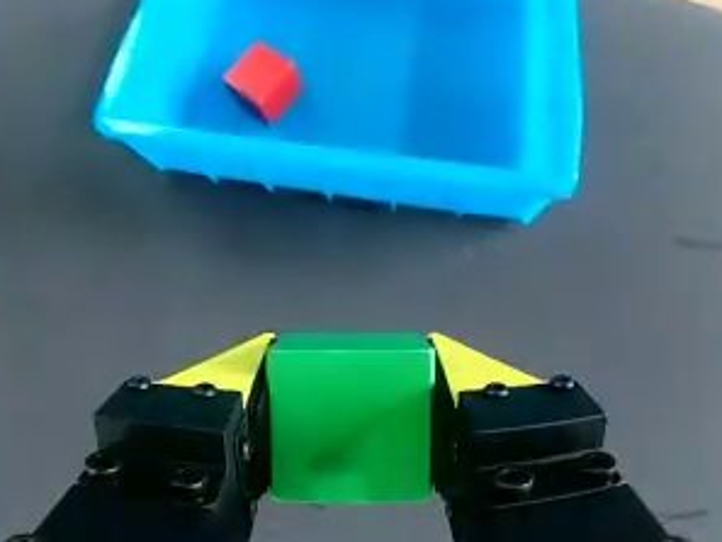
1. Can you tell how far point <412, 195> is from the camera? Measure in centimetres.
25.3 cm.
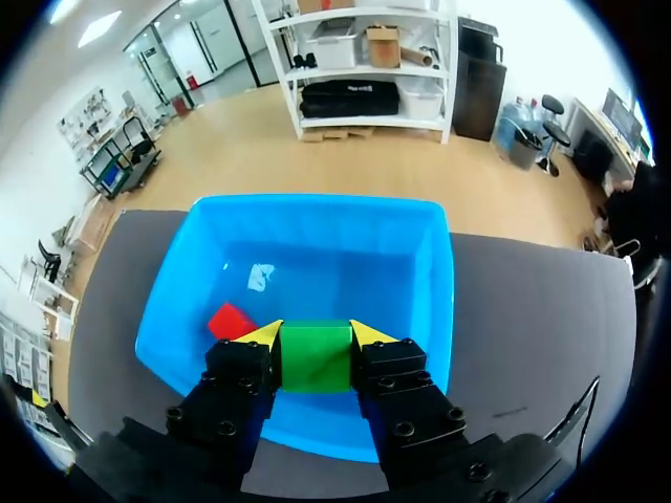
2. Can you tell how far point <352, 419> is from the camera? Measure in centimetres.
13.1 cm.
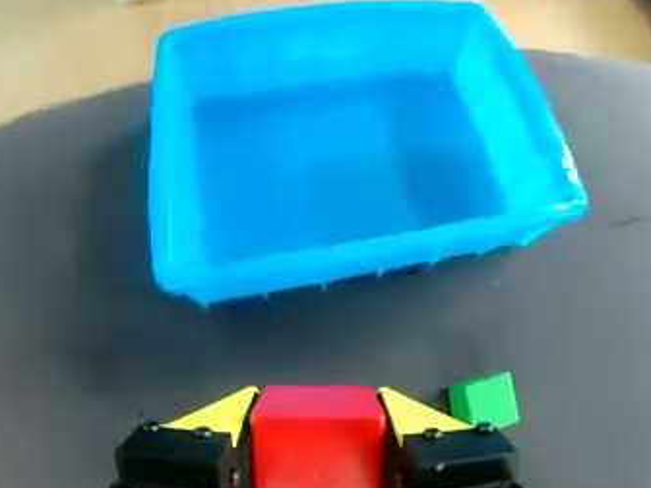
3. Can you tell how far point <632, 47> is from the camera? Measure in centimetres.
141.4 cm.
